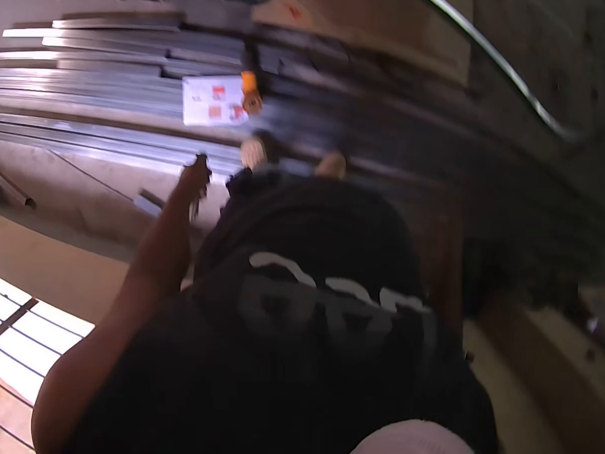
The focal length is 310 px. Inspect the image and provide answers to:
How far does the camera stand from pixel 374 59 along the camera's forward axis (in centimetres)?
120.5

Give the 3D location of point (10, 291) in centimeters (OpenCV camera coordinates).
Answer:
(-106.7, 28.6, 74.3)

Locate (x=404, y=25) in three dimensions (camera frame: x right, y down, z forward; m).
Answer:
(0.482, -0.844, 1.073)

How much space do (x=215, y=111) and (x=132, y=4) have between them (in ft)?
2.160

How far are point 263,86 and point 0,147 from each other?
1.501 m

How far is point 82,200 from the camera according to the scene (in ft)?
4.143

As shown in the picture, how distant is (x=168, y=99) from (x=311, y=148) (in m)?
0.674

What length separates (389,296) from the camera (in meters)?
0.289

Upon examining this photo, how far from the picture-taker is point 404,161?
4.340 feet

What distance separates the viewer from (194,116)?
1.206 m

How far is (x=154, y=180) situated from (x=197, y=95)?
1.440ft

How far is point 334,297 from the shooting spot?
245 mm

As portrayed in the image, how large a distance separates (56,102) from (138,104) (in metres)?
0.475

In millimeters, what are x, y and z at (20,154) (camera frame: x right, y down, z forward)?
(-1506, -363, 1106)

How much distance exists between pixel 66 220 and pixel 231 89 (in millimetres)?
1107

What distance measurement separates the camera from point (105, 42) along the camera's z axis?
1015mm

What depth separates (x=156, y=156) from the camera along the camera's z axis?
4.130ft

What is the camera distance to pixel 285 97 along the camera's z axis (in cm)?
123.7
